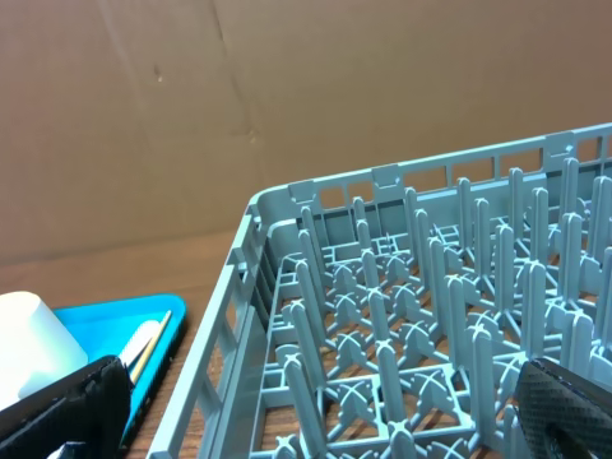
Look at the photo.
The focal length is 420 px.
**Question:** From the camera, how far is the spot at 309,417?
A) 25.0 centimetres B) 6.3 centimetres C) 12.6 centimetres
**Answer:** A

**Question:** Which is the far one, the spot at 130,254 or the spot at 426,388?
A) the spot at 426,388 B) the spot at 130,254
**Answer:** B

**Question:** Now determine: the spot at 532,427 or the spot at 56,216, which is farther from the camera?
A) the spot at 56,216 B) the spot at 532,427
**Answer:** A

